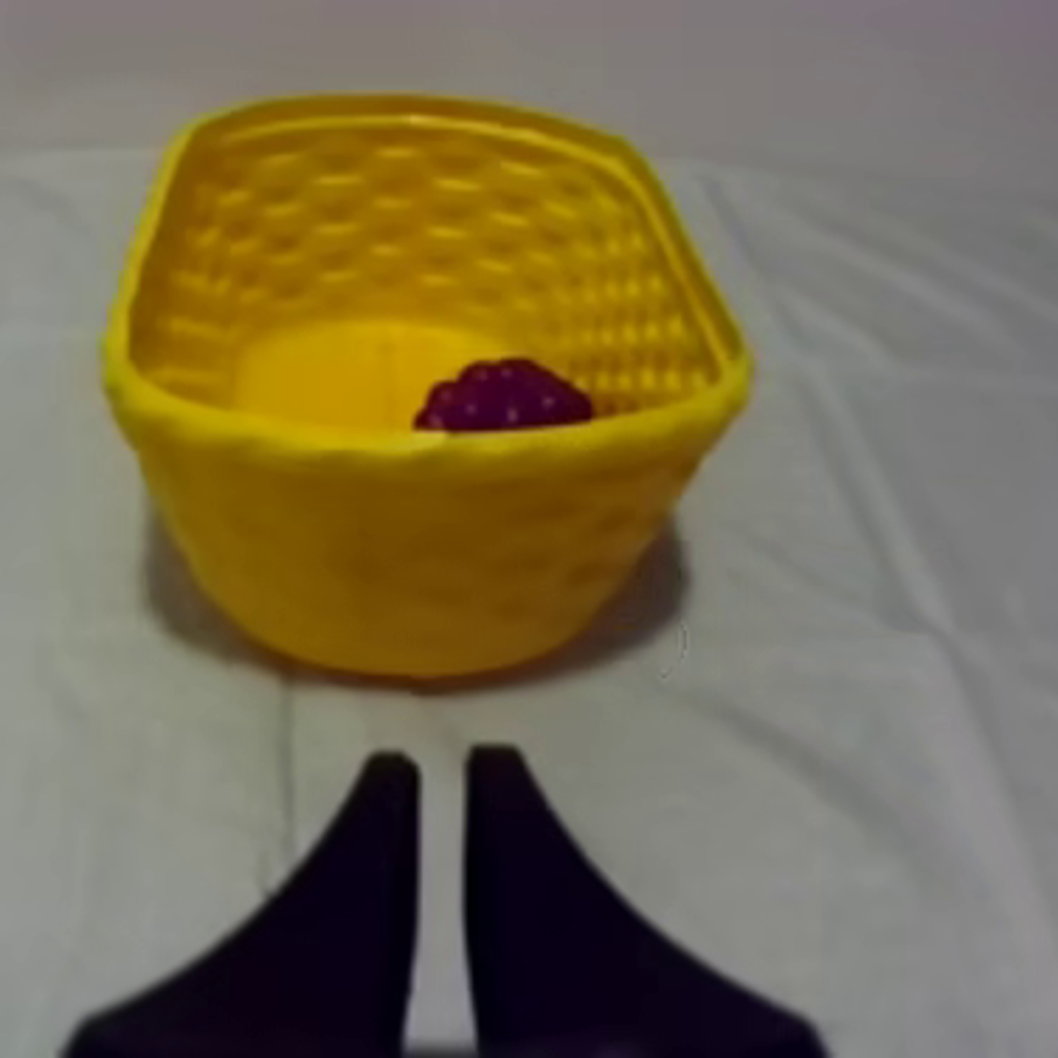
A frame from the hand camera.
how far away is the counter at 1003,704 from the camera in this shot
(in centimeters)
Depth: 35.5 cm.
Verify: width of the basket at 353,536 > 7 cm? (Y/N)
Y
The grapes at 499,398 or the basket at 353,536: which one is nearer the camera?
The basket, I think.
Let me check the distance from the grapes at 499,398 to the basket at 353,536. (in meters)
My estimate is 0.108 m.
